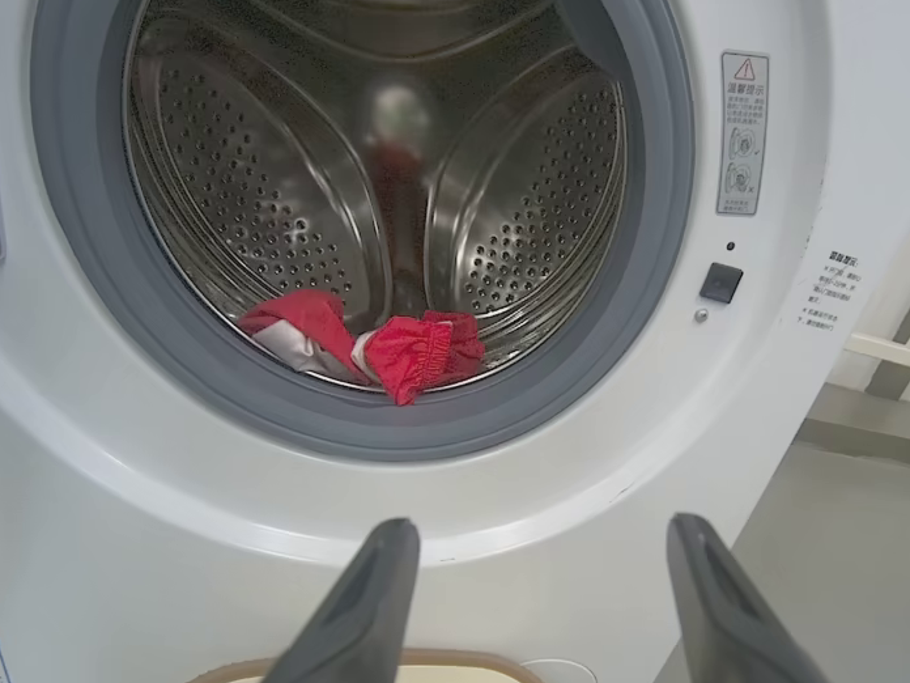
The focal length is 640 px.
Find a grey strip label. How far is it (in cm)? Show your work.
Location: (740, 64)
Edge pixels: (740, 215), (746, 54)
Size in pixels = sqrt((746 - 740)^2 + (215 - 54)^2) = 161 px
Real size: about 8.0 cm
Distance = focal length * real size / size in pixels = 640 * 8.0 / 161 = 31.8 cm
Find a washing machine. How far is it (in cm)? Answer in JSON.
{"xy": [43, 162], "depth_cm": 28.5}
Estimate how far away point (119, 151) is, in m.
0.31
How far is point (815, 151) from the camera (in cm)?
33.4
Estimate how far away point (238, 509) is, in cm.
41.7
